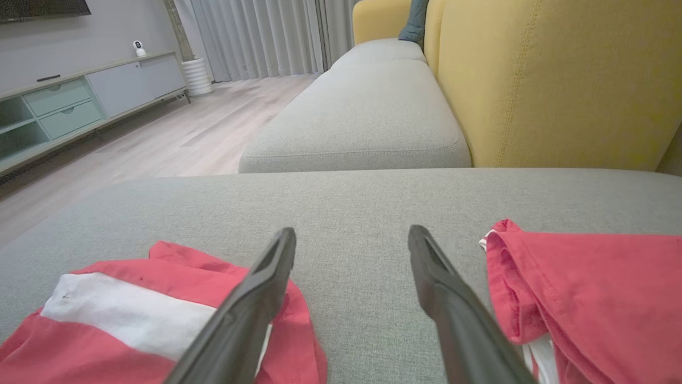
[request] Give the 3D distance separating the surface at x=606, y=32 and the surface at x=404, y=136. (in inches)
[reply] Roughly 14.2 inches.
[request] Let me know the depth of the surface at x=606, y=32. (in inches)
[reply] I'd estimate 15.2 inches.
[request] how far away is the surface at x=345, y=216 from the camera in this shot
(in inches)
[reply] Close to 13.4 inches.
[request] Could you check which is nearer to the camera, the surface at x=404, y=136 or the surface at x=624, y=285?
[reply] The surface at x=624, y=285 sits closer.
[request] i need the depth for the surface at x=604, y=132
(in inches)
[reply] 17.7 inches or so.
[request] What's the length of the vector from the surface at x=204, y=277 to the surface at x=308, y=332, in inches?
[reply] Estimated: 3.4 inches.
